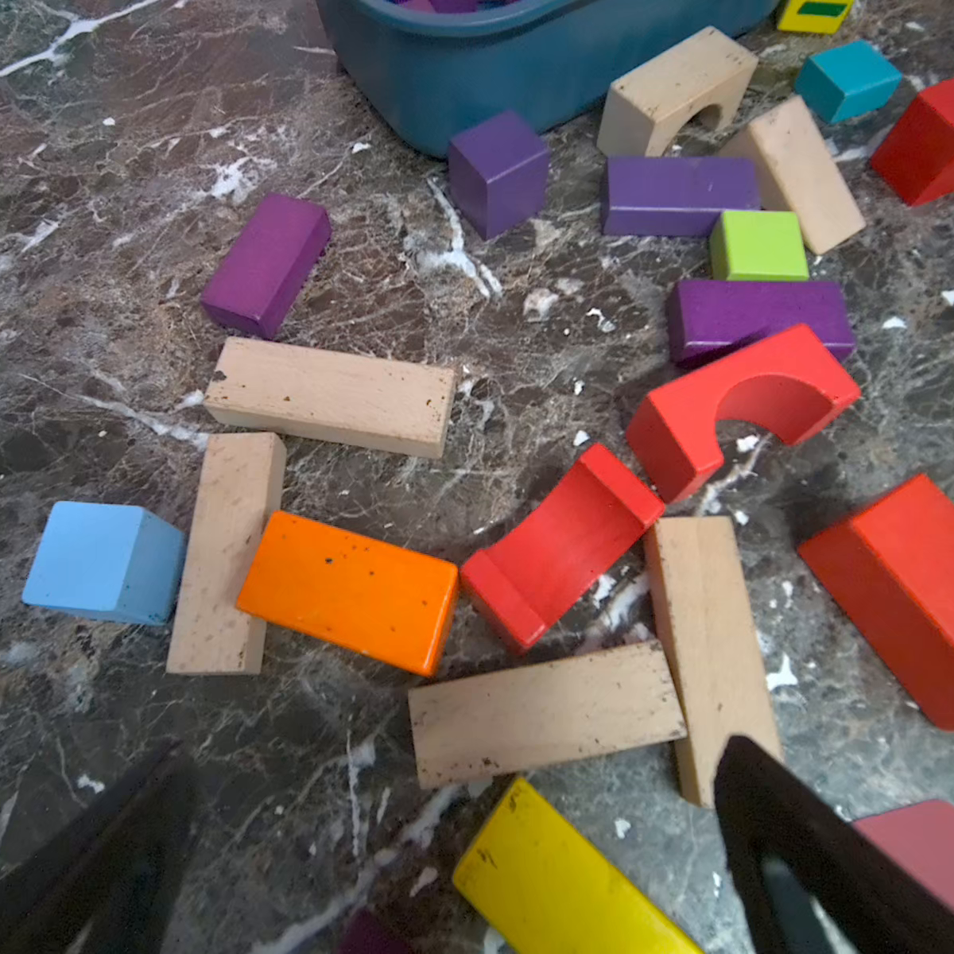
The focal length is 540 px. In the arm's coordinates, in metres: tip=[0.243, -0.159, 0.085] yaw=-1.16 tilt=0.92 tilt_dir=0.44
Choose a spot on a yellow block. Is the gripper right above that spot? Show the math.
Yellow block: at (537, 879)
Going straight down, the gripper lands at: (460, 754)
Error right in the picture ≈ 0.019 m
Error up in the picture ≈ -0.026 m
Picture right, in the arm's axes = (cos(yaw), sin(yaw)) = (cos(-1.16), sin(-1.16)) = (0.399, -0.917)
Picture up, in the arm's axes = (-sin(yaw), cos(yaw)) = (0.917, 0.399)
Move = error right * picture right + error up * picture up = 0.019 * (0.399, -0.917) + (-0.026) * (0.917, 0.399) = (-0.016, -0.028) m
Goal = tip + move = (0.243, -0.159) + (-0.016, -0.028) = (0.227, -0.187) m
Distance to move = sqrt((-0.016)^2 + (-0.028)^2) = 0.032 m
Lined up (within 0.02 m)? 0.032 >= 0.02, so no
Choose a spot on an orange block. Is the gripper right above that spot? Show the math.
Orange block: at (356, 591)
Going straight down, the gripper lands at: (460, 754)
Error right in the picture ≈ -0.029 m
Error up in the picture ≈ 0.040 m
Picture right, in the arm's axes = (cos(yaw), sin(yaw)) = (cos(-1.16), sin(-1.16)) = (0.399, -0.917)
Picture up, in the arm's axes = (-sin(yaw), cos(yaw)) = (0.917, 0.399)
Move = error right * picture right + error up * picture up = -0.029 * (0.399, -0.917) + 0.040 * (0.917, 0.399) = (0.025, 0.043) m
Goal = tip + move = (0.243, -0.159) + (0.025, 0.043) = (0.268, -0.116) m
Distance to move = sqrt(0.025^2 + 0.043^2) = 0.050 m
Lined up (within 0.02 m)? 0.050 >= 0.02, so no
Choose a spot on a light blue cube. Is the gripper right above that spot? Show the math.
Light blue cube: at (107, 568)
Going straight down, the gripper lands at: (460, 754)
Error right in the picture ≈ -0.102 m
Error up in the picture ≈ 0.046 m
Picture right, in the arm's axes = (cos(yaw), sin(yaw)) = (cos(-1.16), sin(-1.16)) = (0.399, -0.917)
Picture up, in the arm's axes = (-sin(yaw), cos(yaw)) = (0.917, 0.399)
Move = error right * picture right + error up * picture up = -0.102 * (0.399, -0.917) + 0.046 * (0.917, 0.399) = (0.001, 0.112) m
Goal = tip + move = (0.243, -0.159) + (0.001, 0.112) = (0.244, -0.047) m
Distance to move = sqrt(0.001^2 + 0.112^2) = 0.112 m
Lined up (within 0.02 m)? 0.112 >= 0.02, so no
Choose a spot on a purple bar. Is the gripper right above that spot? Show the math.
Purple bar: at (250, 292)
Going straight down, the gripper lands at: (460, 754)
Error right in the picture ≈ -0.082 m
Error up in the picture ≈ 0.153 m
Picture right, in the arm's axes = (cos(yaw), sin(yaw)) = (cos(-1.16), sin(-1.16)) = (0.399, -0.917)
Picture up, in the arm's axes = (-sin(yaw), cos(yaw)) = (0.917, 0.399)
Move = error right * picture right + error up * picture up = -0.082 * (0.399, -0.917) + 0.153 * (0.917, 0.399) = (0.108, 0.136) m
Goal = tip + move = (0.243, -0.159) + (0.108, 0.136) = (0.351, -0.023) m
Distance to move = sqrt(0.108^2 + 0.136^2) = 0.174 m
Lined up (within 0.02 m)? 0.174 >= 0.02, so no
